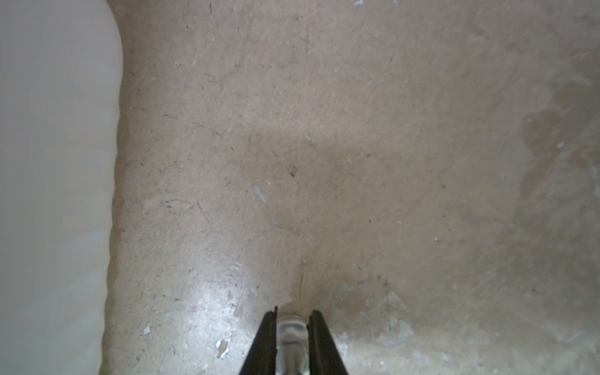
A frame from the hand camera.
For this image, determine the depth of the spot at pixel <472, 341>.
It's about 11.4 centimetres away.
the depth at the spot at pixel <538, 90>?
The camera is 10.9 centimetres from the spot at pixel <538, 90>.
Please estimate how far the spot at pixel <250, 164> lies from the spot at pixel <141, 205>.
roughly 5.6 centimetres
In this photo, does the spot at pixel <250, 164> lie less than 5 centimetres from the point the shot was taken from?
no
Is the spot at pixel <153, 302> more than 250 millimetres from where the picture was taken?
no
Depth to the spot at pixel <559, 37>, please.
Somewhere near 10.9 centimetres.
